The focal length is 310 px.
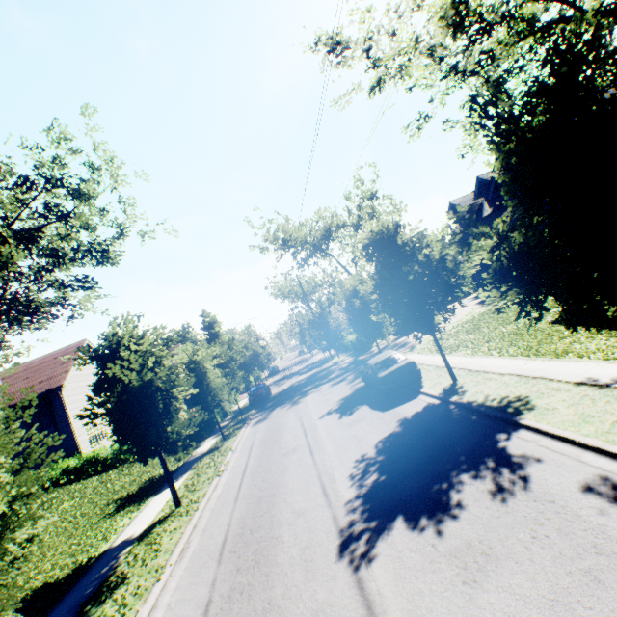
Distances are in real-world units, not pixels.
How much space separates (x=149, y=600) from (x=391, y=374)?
10.1m

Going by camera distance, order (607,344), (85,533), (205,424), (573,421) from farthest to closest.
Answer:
(205,424), (85,533), (607,344), (573,421)

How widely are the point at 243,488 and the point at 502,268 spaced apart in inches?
400

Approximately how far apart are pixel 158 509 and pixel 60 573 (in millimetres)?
2972

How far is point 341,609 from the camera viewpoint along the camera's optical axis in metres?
4.42

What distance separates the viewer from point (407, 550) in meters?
4.96

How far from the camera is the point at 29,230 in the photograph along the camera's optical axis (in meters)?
13.2

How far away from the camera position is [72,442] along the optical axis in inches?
1022

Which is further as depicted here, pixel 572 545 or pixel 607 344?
pixel 607 344

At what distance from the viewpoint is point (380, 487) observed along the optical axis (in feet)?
23.1

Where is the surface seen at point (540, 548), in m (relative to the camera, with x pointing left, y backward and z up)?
(-3.08, -4.09, -3.18)

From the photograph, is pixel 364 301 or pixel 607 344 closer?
pixel 607 344

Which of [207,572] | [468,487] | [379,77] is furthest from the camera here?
[379,77]

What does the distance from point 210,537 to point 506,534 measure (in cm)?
708

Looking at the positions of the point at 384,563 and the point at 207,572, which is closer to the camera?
the point at 384,563

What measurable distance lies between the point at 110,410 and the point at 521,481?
11292 millimetres

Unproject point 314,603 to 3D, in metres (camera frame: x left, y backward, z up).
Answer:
(-0.10, -4.71, -4.51)

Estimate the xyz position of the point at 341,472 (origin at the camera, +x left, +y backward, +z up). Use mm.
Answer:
(-919, -8523, -4541)

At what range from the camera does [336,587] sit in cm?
484

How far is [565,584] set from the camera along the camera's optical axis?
11.6 ft

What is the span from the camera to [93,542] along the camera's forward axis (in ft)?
36.0

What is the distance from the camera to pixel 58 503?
55.9ft

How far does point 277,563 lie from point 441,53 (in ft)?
40.8
